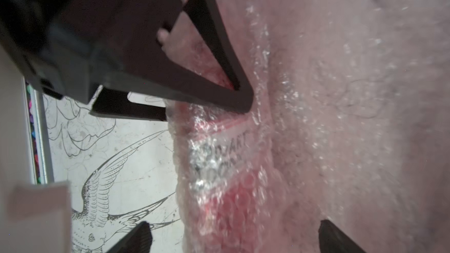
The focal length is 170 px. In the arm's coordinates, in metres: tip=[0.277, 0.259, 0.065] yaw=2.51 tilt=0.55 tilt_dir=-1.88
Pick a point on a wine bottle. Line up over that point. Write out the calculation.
Wine bottle: pixel (223, 153)
Where the gripper would land: (237, 225)
Gap right in the image ≈ -0.009 m
Gap up in the image ≈ 0.041 m
Image right, in the arm's axes = (cos(yaw), sin(yaw)) = (cos(2.51), sin(2.51)) = (-0.807, 0.590)
Image up, in the arm's axes = (-sin(yaw), cos(yaw)) = (-0.590, -0.807)
Move = gap right × image right + gap up × image up = -0.009 × (-0.807, 0.590) + 0.041 × (-0.590, -0.807) = (-0.017, -0.038) m
New position = tip + move = (0.277, 0.259) + (-0.017, -0.038) = (0.260, 0.221) m
Length of the move = √((-0.017)² + (-0.038)²) = 0.042 m
Already lined up (within 0.02 m)? 0.042 ≥ 0.02, so no
